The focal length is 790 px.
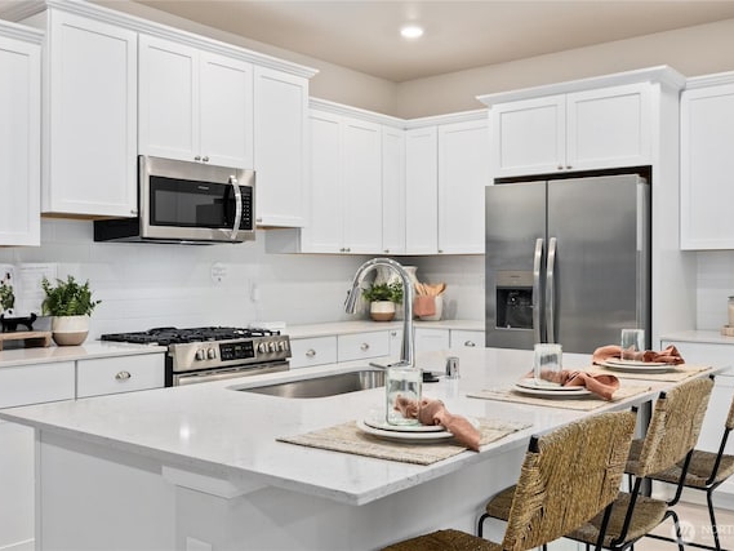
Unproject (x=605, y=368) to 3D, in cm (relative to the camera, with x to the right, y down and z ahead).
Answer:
(84, 33, 278)

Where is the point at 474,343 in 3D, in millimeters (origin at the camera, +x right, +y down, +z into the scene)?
(697, 445, 5132)

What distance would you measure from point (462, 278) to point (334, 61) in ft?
6.06

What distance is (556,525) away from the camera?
5.22ft

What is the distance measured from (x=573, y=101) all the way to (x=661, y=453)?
3049 mm

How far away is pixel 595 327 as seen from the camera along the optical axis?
4.38m

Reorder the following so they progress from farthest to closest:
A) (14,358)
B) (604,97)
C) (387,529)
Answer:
(604,97) > (14,358) > (387,529)

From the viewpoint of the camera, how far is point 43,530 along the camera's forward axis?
2087 mm

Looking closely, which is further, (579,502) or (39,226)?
(39,226)

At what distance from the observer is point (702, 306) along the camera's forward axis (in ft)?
15.8

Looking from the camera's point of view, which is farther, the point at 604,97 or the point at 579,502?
the point at 604,97

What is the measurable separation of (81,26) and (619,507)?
3.08m

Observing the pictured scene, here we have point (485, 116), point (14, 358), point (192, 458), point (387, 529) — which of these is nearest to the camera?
point (192, 458)

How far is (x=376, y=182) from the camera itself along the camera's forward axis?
18.2ft

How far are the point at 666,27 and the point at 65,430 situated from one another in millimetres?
4422

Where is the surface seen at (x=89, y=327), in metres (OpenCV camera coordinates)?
(-1.44, 0.27, 4.12)

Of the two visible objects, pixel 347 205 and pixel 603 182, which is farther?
pixel 347 205

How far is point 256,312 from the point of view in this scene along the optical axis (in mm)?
5130

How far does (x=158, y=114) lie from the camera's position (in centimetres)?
401

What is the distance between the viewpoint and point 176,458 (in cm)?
156

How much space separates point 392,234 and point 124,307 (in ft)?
6.93

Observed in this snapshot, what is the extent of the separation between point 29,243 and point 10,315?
0.39 meters

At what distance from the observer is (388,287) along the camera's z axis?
5.70 metres
